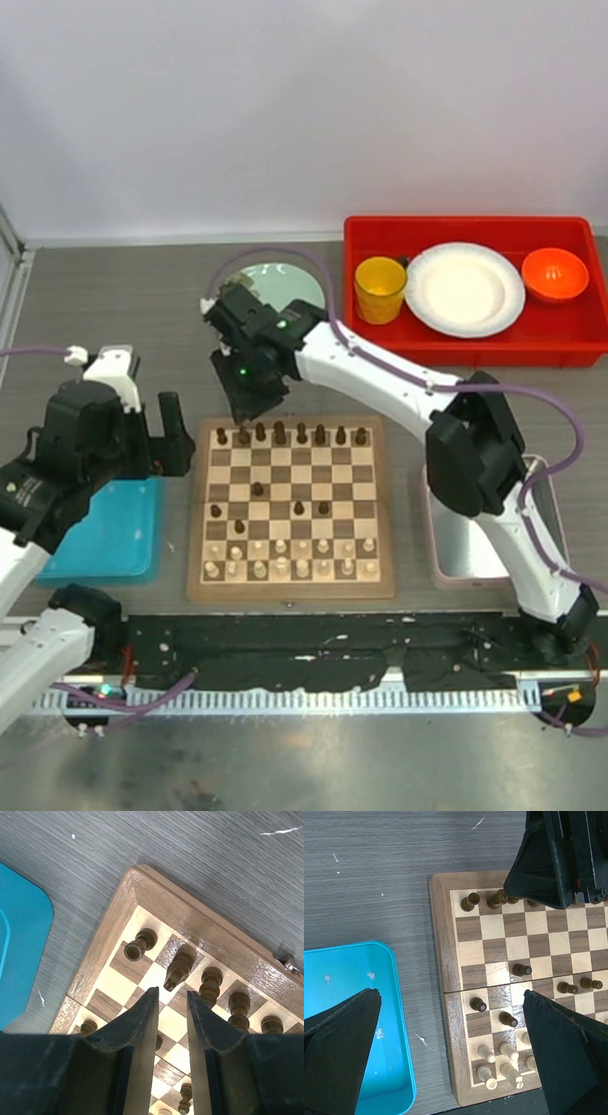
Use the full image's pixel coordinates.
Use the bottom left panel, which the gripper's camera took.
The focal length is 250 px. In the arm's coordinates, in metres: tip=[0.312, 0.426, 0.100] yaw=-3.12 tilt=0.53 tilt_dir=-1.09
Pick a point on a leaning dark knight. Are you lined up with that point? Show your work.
Leaning dark knight: pixel (179, 968)
Where the gripper would land: (180, 976)
Gap right in the picture ~ -0.003 m
Gap up in the picture ~ 0.004 m
Picture right, in the arm's axes = (cos(yaw), sin(yaw)) = (cos(-3.12), sin(-3.12)) = (-1.000, -0.022)
Picture up, in the arm's axes = (-sin(yaw), cos(yaw)) = (0.022, -1.000)
Move = gap right * picture right + gap up * picture up = -0.003 * (-1.000, -0.022) + 0.004 * (0.022, -1.000) = (0.003, -0.004) m
Goal = tip + move = (0.312, 0.426) + (0.003, -0.004) = (0.315, 0.422) m
Distance to move = sqrt(0.003**2 + (-0.004)**2) = 0.005 m
Lined up (within 0.02 m)? 0.005 < 0.02, so yes
